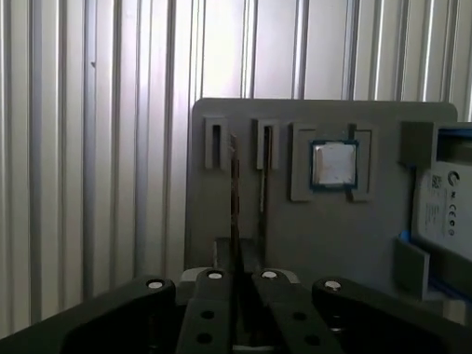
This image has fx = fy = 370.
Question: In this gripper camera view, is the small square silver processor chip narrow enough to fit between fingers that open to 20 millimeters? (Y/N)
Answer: N.

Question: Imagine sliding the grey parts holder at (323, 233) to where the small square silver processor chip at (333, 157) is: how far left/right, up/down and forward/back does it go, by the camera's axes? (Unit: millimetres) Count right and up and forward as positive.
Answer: [2, 58, -16]

